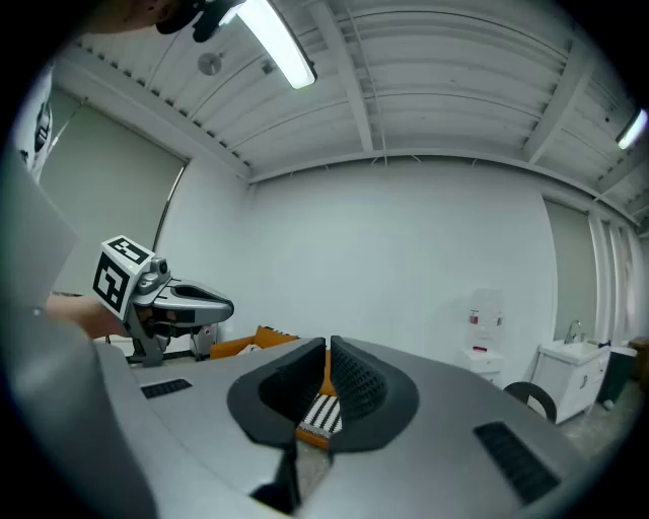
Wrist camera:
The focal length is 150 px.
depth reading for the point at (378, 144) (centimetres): 151
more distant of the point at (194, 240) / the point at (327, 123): point at (194, 240)
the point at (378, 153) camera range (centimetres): 153
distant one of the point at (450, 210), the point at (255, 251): point at (255, 251)
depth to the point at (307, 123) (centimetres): 145
